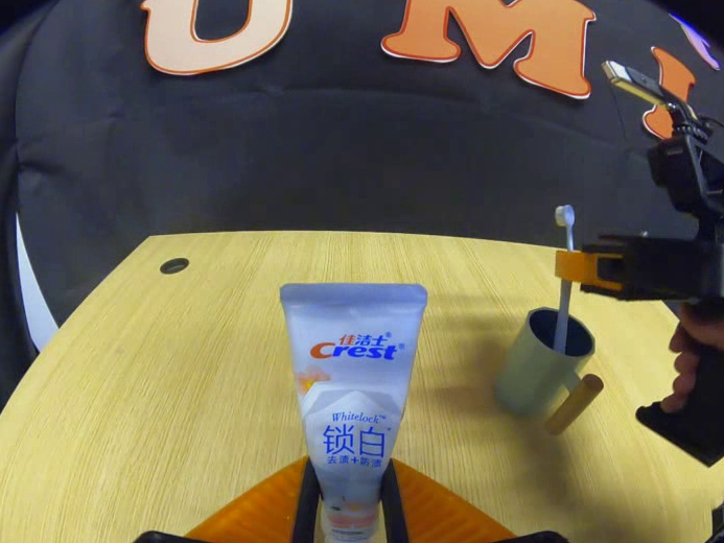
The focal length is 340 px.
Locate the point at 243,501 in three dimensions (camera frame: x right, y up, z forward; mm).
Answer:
(-43, -92, 86)

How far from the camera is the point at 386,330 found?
9.6 cm

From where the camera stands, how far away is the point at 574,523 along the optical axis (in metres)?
0.162

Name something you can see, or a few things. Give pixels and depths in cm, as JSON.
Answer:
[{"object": "pale green cup", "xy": [538, 368], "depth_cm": 26.1}, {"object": "wooden desktop", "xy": [172, 386], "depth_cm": 29.8}, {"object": "white toothbrush", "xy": [562, 320], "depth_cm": 26.7}, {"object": "white toothpaste tube", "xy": [351, 376], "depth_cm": 9.8}]

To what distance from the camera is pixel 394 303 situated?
95mm

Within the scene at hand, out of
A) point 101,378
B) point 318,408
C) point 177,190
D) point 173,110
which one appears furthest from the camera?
point 177,190

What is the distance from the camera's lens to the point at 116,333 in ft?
1.229

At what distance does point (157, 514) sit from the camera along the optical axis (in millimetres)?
163

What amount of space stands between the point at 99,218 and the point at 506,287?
0.865 meters

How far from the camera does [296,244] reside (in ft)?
2.053

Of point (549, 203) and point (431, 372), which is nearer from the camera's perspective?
point (431, 372)

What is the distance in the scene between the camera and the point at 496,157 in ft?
1.881

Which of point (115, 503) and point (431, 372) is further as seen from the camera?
point (431, 372)

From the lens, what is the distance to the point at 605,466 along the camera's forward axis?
21.2 centimetres

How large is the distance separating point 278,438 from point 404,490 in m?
0.194

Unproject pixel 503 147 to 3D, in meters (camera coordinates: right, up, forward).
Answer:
(0.268, 0.279, 0.560)

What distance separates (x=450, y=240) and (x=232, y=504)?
2.182 ft

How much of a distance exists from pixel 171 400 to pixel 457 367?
12.73 inches
